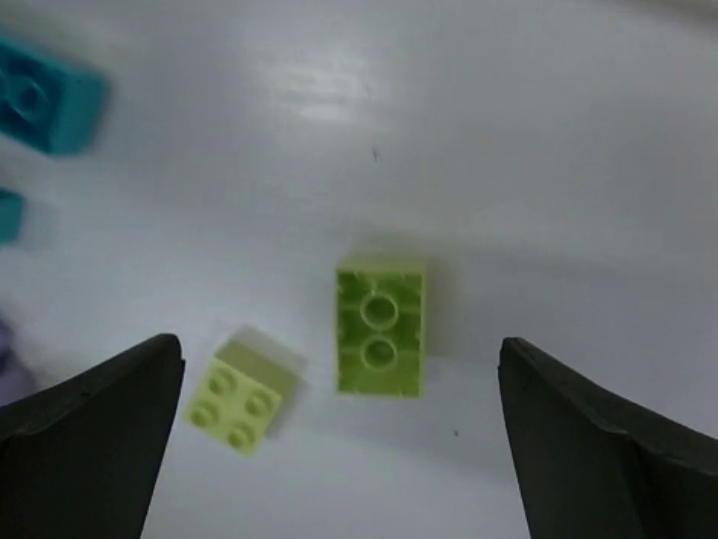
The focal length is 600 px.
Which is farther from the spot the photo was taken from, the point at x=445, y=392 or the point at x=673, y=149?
the point at x=445, y=392

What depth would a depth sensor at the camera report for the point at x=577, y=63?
19.7 cm

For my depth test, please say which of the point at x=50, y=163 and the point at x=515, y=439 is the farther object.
the point at x=50, y=163

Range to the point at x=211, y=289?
23.6 cm

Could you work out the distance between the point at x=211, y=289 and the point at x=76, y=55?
10.1 cm

